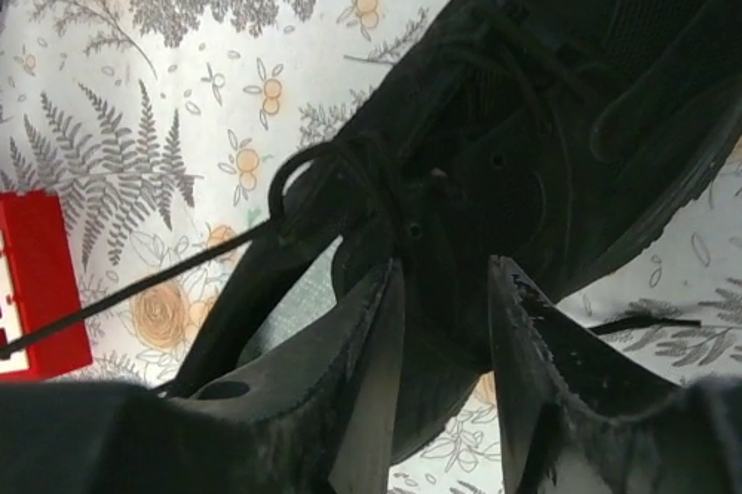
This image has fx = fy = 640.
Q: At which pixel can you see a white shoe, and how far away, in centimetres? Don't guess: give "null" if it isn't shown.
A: null
